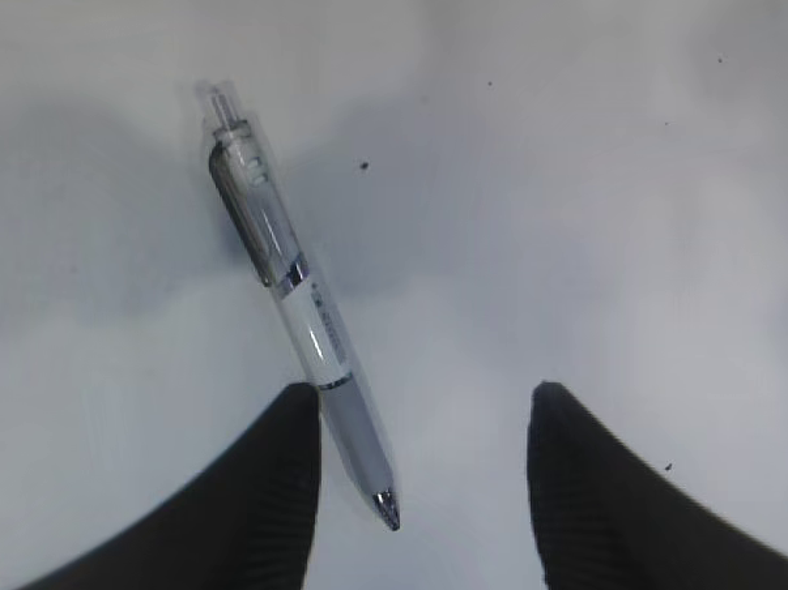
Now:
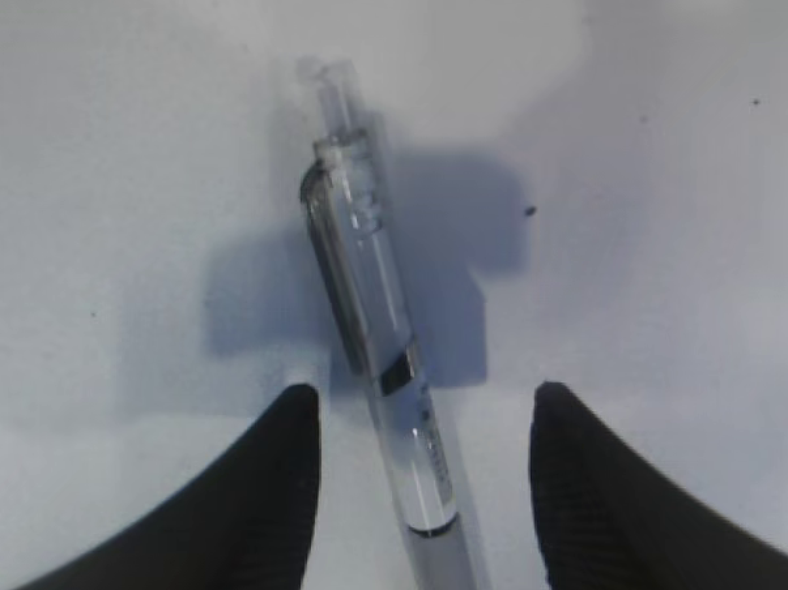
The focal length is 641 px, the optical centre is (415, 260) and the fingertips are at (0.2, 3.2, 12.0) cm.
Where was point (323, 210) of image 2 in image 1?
[226, 174]
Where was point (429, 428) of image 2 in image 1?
[322, 312]
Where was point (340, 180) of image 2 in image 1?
[235, 152]
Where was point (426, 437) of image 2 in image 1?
[321, 317]
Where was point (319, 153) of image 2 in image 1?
[218, 137]
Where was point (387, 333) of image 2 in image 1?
[282, 252]
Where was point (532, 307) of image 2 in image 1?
[374, 235]
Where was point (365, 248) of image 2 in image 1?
[258, 194]
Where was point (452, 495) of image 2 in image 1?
[346, 357]
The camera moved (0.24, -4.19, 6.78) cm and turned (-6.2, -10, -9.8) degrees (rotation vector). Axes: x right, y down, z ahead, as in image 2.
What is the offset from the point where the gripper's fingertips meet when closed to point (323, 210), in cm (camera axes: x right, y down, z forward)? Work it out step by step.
Match in image 1: (226, 174)
Lens distortion: small
With the camera's turn undone = (226, 174) rotated by (6.2, 10, 9.8) degrees = (362, 85)
Parallax in y = 85 − 210 = -125 px
Pixels from centre = 85 − 260 = -175 px
Depth = (focal length × move down − pixels from centre × move ahead) ÷ parallax = (641 × (-4.19) − (-175) × 6.78) ÷ (-125) = (-2685.79 − (-1186.5)) ÷ (-125) = -1499.29 ÷ (-125) = 12.0 cm
Right of the camera = (x − centre x) × depth ÷ focal length = (323 − 415) × 12.0 ÷ 641 = -1.7 cm
Down from the camera = (y − centre y) × depth ÷ focal length = (210 − 260) × 12.0 ÷ 641 = -0.9 cm
From the fingertips = (right, down, depth) − fingertips = (-1.7, -0.9, 12.0) − (0.2, 3.2, 12.0) = (-1.9, -4.1, 0.0) cm
Between the fingers? no
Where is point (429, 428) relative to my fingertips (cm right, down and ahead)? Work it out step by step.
Match in image 1: (322, 312)
Lens distortion: small
With the camera's turn undone = (322, 312) rotated by (6.2, 10, 9.8) degrees = (433, 236)
Parallax in y = 236 − 428 = -192 px
Pixels from centre = 236 − 260 = -24 px
Depth = (focal length × move down − pixels from centre × move ahead) ÷ parallax = (641 × (-4.19) − (-24) × 6.78) ÷ (-192) = (-2685.79 − (-162.72)) ÷ (-192) = -2523.07 ÷ (-192) = 13.1 cm
Right of the camera = (x − centre x) × depth ÷ focal length = (429 − 415) × 13.1 ÷ 641 = 0.3 cm
Down from the camera = (y − centre y) × depth ÷ focal length = (428 − 260) × 13.1 ÷ 641 = 3.4 cm
From the fingertips = (right, down, depth) − fingertips = (0.3, 3.4, 13.1) − (0.2, 3.2, 12.0) = (0.1, 0.2, 1.1) cm
Between the fingers? maybe
